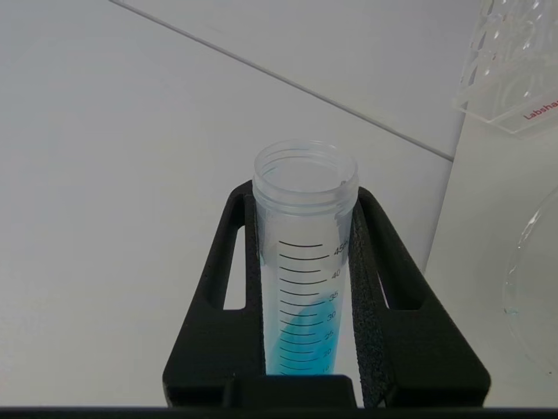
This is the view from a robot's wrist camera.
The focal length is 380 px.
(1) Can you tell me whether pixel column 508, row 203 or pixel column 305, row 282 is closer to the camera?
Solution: Pixel column 305, row 282
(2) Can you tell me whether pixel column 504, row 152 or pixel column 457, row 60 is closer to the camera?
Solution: Pixel column 504, row 152
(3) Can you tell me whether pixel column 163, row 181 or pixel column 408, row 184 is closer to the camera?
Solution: Pixel column 163, row 181
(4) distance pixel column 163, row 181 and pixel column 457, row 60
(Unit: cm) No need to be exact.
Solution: 38 cm
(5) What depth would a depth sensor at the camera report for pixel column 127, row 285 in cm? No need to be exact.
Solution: 33 cm
